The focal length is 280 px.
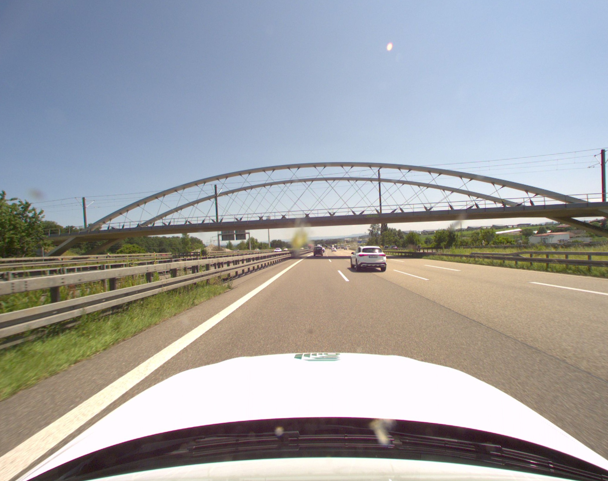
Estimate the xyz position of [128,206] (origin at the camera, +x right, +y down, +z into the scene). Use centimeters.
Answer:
(-3079, -585, 5074)

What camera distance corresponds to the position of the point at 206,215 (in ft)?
155

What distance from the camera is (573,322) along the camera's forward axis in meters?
5.26

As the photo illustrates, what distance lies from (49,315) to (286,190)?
50.6m

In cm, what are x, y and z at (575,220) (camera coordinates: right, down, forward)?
(4093, -296, 4092)

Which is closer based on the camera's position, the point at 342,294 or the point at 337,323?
the point at 337,323

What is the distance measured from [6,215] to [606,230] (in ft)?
233

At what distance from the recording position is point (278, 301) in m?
8.01

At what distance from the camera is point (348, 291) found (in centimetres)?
960

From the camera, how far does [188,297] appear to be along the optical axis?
25.2 feet

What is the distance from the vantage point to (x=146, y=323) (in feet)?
18.4

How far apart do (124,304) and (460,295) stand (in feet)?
29.9

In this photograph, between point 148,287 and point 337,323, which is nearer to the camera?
point 337,323

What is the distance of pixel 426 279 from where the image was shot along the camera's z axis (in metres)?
12.7

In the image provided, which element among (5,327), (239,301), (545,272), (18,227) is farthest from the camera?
(18,227)

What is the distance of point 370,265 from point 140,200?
47638 millimetres

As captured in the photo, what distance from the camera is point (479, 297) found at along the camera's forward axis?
8.11 meters

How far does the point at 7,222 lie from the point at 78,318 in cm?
2740

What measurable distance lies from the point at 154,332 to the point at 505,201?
5315 cm

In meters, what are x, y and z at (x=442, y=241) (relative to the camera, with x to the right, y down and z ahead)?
(38.91, 0.31, 77.50)

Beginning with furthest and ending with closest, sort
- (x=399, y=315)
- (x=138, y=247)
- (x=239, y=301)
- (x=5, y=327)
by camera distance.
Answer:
(x=138, y=247), (x=239, y=301), (x=399, y=315), (x=5, y=327)

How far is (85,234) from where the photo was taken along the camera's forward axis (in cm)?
5275

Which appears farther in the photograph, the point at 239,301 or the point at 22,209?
the point at 22,209
